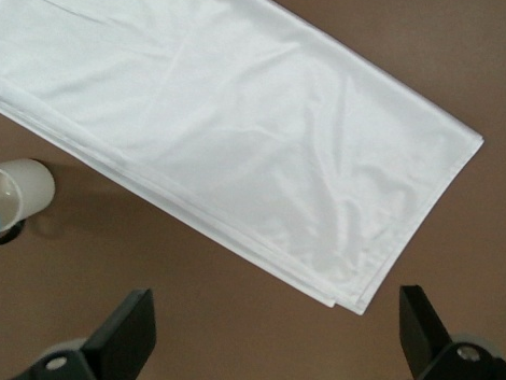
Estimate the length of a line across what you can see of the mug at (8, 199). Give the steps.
Actual size ≈ 9.1 cm
Edges: (2, 163), (13, 227)
Apparent size = √((13 - 2)² + (227 - 163)²) = 65 px
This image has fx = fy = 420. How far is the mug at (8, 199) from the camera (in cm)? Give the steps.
Distance from the camera = focal length · actual size / apparent size = 420 · 9.1 / 65 = 58.8 cm
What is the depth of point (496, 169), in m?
0.630
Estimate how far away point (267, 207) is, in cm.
64.4
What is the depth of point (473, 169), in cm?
63.1
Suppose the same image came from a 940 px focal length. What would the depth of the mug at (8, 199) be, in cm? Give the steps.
Distance from the camera = focal length · actual size / apparent size = 940 · 9.1 / 65 = 131.6 cm
